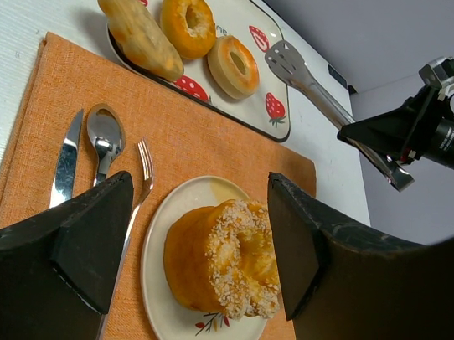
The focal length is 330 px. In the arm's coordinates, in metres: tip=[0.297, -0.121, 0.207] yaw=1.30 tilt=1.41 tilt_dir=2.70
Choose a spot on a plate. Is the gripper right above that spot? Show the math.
Plate: at (175, 322)
Spot straight below the gripper: (40, 231)
Gap right in the image ≈ 0.144 m
Gap up in the image ≈ -0.069 m
Image right, in the arm's axes = (cos(yaw), sin(yaw)) = (cos(1.30), sin(1.30)) = (0.267, 0.964)
Image up, in the arm's axes = (-sin(yaw), cos(yaw)) = (-0.964, 0.267)
Move = gap right × image right + gap up × image up = 0.144 × (0.267, 0.964) + (-0.069) × (-0.964, 0.267) = (0.105, 0.120) m
New position = tip + move = (0.297, -0.121) + (0.105, 0.120) = (0.402, -0.001) m
Distance to move = √(0.105² + 0.120²) = 0.159 m
Lined up (within 0.02 m)? 0.159 ≥ 0.02, so no
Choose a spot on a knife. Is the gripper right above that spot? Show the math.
Knife: at (64, 172)
Spot straight below the gripper: (40, 231)
Gap right in the image ≈ 0.007 m
Gap up in the image ≈ 0.052 m
Image right, in the arm's axes = (cos(yaw), sin(yaw)) = (cos(1.30), sin(1.30)) = (0.267, 0.964)
Image up, in the arm's axes = (-sin(yaw), cos(yaw)) = (-0.964, 0.267)
Move = gap right × image right + gap up × image up = 0.007 × (0.267, 0.964) + 0.052 × (-0.964, 0.267) = (-0.048, 0.021) m
New position = tip + move = (0.297, -0.121) + (-0.048, 0.021) = (0.249, -0.100) m
Distance to move = √((-0.048)² + 0.021²) = 0.052 m
Lined up (within 0.02 m)? 0.052 ≥ 0.02, so no
